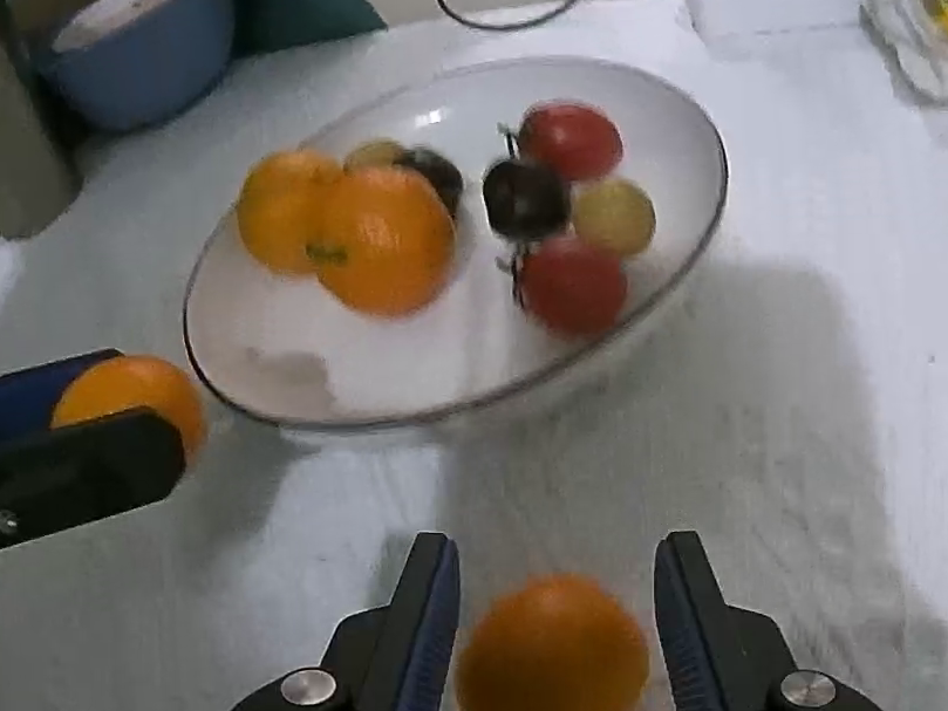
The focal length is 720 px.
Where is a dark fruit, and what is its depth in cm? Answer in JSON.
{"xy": [529, 202], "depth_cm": 21.0}
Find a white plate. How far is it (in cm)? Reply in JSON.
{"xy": [294, 361], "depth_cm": 21.7}
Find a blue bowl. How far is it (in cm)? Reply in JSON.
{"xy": [138, 54], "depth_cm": 35.3}
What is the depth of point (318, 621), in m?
0.16
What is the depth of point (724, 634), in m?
0.09
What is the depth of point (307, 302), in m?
0.23
